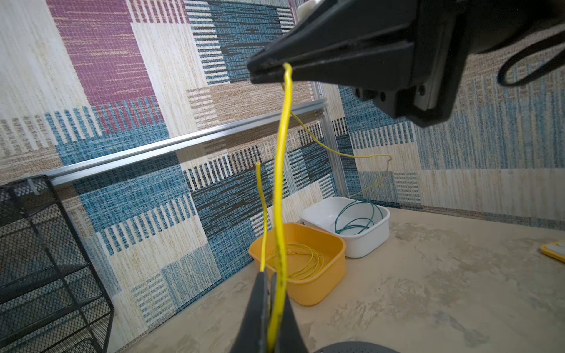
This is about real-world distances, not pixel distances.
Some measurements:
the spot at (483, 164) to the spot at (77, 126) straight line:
942 mm
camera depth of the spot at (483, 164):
481 mm
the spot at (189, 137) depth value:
500 mm
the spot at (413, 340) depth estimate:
288 mm
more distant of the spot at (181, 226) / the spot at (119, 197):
the spot at (181, 226)
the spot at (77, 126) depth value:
427 mm
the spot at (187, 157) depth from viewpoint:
552 mm
